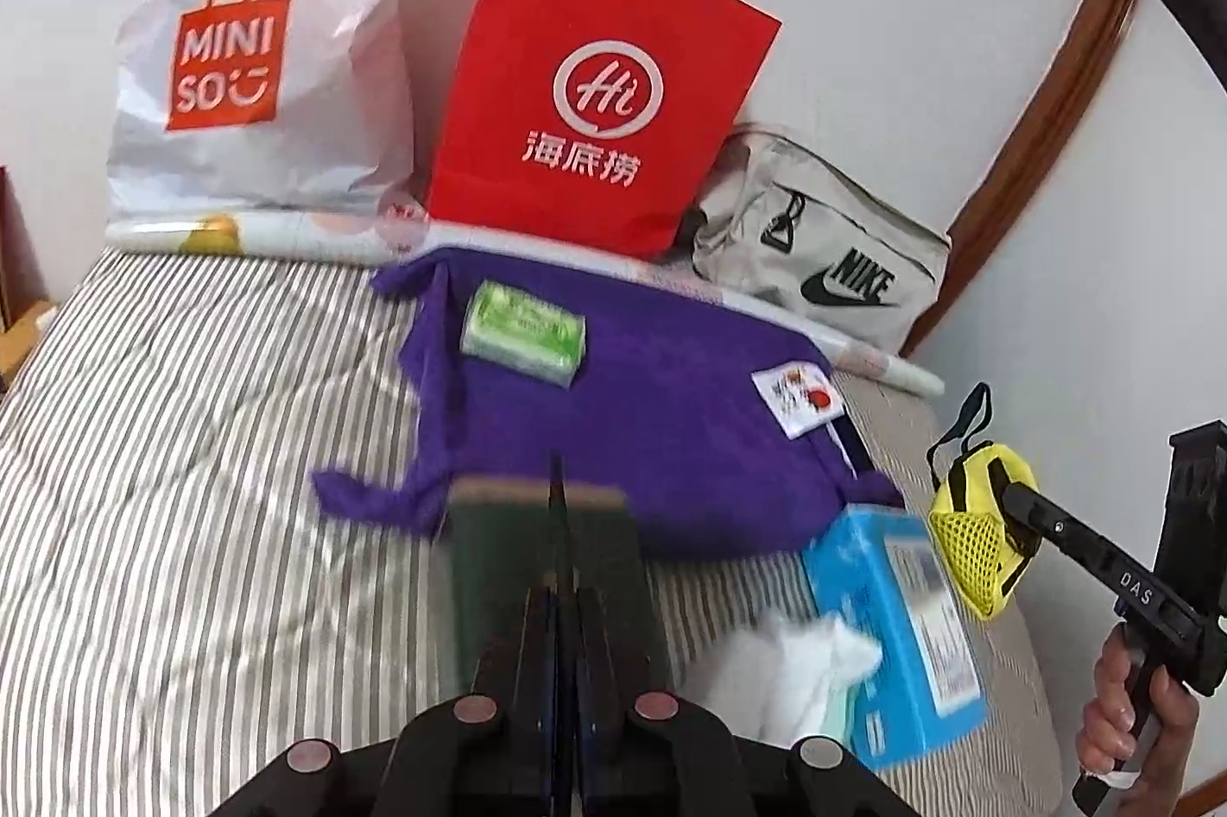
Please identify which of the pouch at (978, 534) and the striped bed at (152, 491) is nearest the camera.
The pouch

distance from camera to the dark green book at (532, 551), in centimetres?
Roughly 19.5 cm

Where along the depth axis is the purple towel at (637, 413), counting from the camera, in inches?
Roughly 13.7 in

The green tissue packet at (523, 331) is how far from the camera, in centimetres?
Roughly 31.9 cm

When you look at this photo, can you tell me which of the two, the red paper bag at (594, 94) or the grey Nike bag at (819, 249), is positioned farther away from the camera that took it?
The grey Nike bag

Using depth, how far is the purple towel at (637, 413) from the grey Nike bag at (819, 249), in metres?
Roughly 0.283 m

